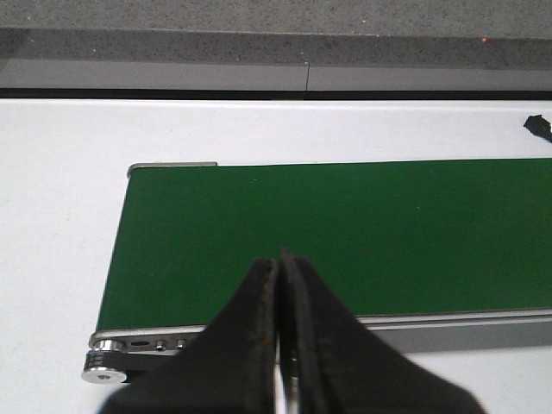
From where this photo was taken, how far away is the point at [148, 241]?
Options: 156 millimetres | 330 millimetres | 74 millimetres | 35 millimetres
330 millimetres
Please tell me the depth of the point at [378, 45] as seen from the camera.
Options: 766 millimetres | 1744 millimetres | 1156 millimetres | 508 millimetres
508 millimetres
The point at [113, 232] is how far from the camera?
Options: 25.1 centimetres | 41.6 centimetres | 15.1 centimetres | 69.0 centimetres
41.6 centimetres
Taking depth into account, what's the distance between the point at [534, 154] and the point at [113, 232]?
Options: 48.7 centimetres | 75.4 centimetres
48.7 centimetres
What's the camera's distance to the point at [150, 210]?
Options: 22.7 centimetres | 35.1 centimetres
35.1 centimetres
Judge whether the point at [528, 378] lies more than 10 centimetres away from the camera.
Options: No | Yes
Yes
